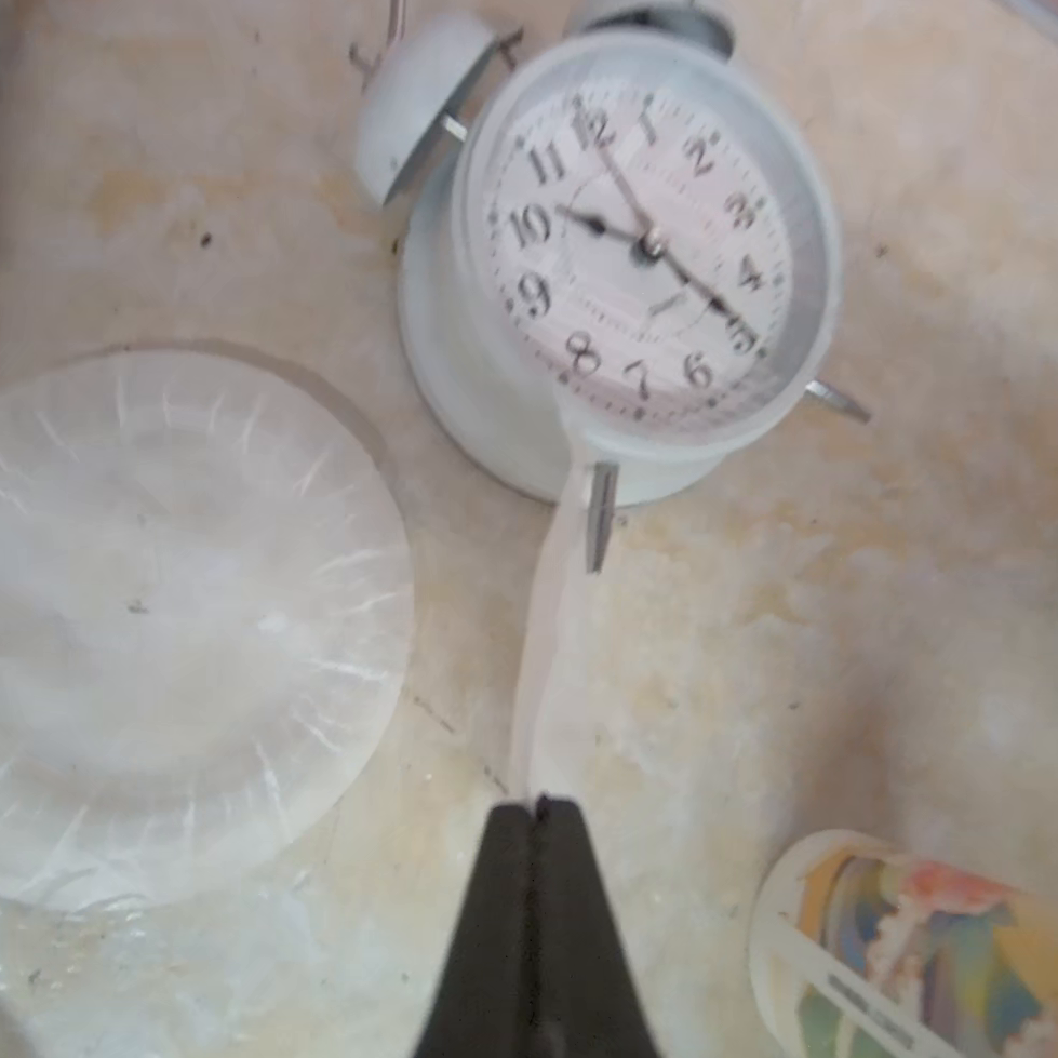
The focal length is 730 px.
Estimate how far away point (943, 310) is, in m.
0.27
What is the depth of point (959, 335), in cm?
27.0
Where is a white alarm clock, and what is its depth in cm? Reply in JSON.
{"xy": [621, 250], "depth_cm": 18.4}
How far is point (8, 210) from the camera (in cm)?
18.2
